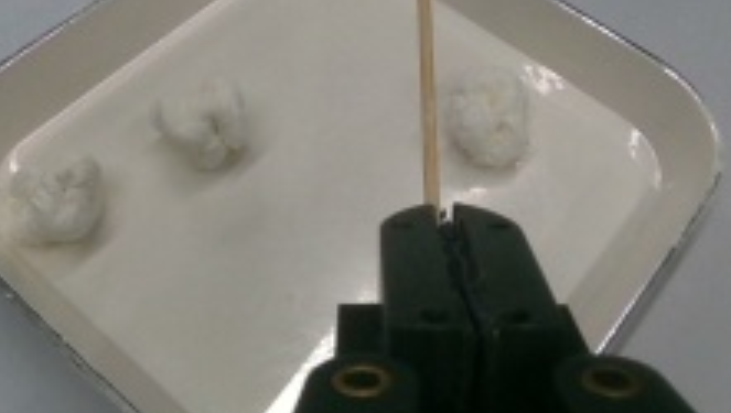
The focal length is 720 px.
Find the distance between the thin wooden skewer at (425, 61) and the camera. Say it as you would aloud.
twenty centimetres
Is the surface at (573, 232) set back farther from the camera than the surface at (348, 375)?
yes
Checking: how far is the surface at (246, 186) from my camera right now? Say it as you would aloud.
eighteen centimetres
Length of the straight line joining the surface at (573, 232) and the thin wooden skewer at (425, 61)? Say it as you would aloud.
six centimetres
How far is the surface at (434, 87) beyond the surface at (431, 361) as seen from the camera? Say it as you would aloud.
twelve centimetres
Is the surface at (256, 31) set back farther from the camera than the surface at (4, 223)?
yes
